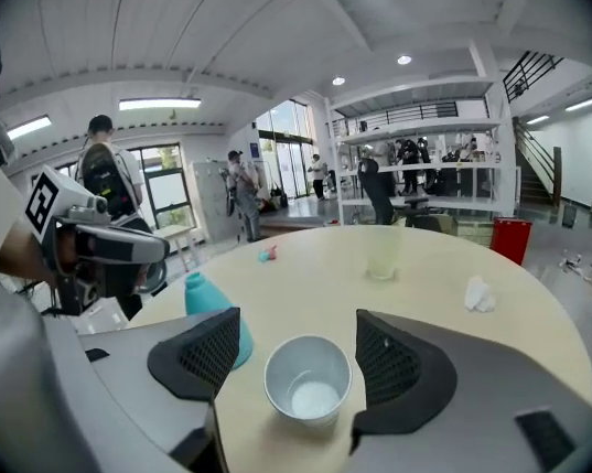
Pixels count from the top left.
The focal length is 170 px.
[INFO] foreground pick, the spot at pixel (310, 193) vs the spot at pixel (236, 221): The spot at pixel (236, 221).
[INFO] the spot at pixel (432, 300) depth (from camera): 24.6 cm.
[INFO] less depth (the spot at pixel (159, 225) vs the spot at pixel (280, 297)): The spot at pixel (280, 297).
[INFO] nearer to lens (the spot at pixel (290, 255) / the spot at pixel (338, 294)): The spot at pixel (338, 294).
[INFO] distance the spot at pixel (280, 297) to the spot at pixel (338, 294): 12.6 cm.
